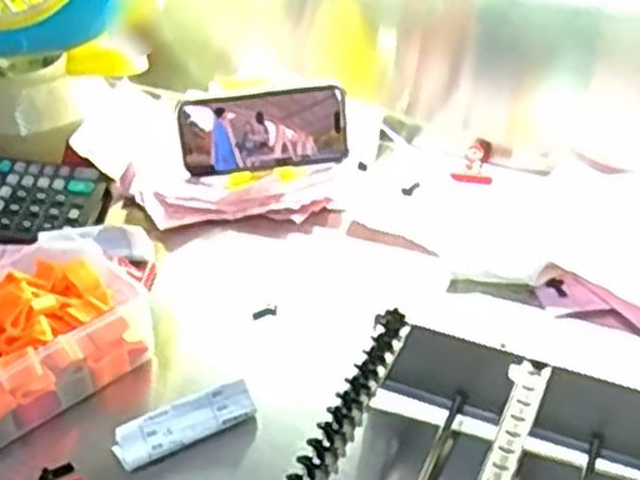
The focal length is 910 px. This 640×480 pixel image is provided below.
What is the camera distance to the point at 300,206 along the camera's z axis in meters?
0.796

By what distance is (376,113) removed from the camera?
2.905 ft

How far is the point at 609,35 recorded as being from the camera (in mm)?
999

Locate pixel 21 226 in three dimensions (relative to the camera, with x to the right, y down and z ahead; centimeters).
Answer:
(-25.5, -1.1, 76.8)

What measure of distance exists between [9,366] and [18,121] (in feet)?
1.141

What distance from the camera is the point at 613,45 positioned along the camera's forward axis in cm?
99.9

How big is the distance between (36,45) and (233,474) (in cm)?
44.1

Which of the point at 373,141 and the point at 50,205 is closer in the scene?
the point at 50,205

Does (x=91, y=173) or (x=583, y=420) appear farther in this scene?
(x=91, y=173)

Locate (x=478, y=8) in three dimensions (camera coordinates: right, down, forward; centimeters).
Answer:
(17.5, -25.8, 101.8)

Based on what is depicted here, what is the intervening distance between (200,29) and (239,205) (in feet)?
1.046

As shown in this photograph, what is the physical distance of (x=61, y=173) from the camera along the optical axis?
2.738ft

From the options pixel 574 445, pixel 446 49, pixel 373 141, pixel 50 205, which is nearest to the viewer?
pixel 574 445

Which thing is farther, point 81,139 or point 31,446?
point 81,139

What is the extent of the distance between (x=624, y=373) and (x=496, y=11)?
0.498 metres

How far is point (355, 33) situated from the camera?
3.414 feet

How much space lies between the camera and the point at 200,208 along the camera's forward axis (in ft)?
2.604

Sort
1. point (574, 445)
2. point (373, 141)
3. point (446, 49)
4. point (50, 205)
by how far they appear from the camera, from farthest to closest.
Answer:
1. point (446, 49)
2. point (373, 141)
3. point (50, 205)
4. point (574, 445)

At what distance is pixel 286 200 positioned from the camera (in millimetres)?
801

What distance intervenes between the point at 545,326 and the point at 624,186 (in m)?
0.189

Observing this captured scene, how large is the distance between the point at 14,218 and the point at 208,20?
14.48 inches

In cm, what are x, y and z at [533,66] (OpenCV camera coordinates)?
(23.8, -19.3, 102.6)

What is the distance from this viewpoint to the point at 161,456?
1.870ft
